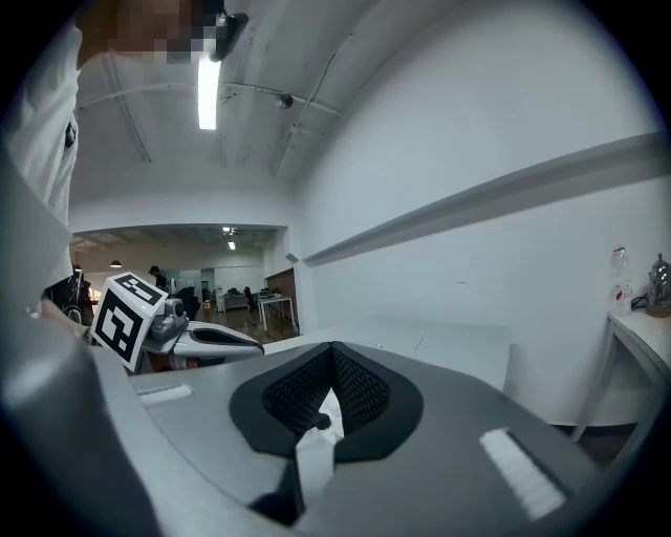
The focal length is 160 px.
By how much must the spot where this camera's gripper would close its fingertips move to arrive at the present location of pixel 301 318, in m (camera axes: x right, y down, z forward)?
(-0.675, 0.976, 2.886)

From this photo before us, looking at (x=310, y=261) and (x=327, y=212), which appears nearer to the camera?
(x=327, y=212)

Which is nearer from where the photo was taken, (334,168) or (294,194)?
(334,168)

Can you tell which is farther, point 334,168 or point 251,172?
point 251,172

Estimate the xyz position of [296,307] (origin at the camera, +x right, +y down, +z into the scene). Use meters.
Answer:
(-1.084, 1.134, 4.152)

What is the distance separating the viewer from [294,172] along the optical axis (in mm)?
2868

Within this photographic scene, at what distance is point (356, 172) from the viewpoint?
143.1cm

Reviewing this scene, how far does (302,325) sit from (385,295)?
2.14 m

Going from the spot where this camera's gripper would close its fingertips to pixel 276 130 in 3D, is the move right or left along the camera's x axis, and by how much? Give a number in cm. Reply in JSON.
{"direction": "left", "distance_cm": 91.8}

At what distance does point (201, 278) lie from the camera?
5553 mm

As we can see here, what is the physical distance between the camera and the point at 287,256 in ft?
9.96

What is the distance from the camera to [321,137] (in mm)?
1977

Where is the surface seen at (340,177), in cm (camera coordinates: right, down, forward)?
(4.9, -102.6, 168.6)

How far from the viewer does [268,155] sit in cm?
246.7

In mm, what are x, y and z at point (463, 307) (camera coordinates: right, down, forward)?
(824, 268, 835)

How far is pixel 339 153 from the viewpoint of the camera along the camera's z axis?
5.475 feet

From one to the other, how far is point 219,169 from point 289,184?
1.44 metres

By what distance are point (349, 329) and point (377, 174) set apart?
1.26 meters

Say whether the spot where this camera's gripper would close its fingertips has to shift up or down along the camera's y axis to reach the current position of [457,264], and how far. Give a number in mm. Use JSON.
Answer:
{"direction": "up", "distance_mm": 62}

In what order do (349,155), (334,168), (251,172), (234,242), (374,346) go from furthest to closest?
(234,242) → (251,172) → (334,168) → (349,155) → (374,346)

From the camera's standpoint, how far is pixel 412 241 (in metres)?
1.17

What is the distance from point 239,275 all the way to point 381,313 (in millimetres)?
6166

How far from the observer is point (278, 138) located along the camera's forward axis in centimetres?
210.3

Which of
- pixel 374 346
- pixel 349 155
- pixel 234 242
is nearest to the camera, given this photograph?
pixel 374 346

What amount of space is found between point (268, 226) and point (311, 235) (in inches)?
39.98

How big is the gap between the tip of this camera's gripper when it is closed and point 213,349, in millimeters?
131

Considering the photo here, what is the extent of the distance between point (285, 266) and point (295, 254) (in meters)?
1.49
